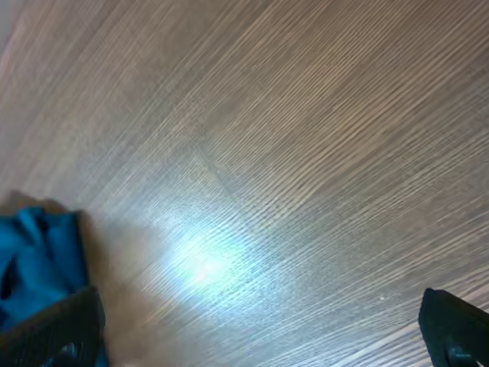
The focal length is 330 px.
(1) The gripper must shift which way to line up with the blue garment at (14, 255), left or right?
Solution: left
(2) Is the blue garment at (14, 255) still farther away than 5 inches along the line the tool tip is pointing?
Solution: yes
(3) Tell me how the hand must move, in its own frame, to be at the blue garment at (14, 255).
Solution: left by 12.1 inches; down by 6.8 inches; forward by 9.7 inches
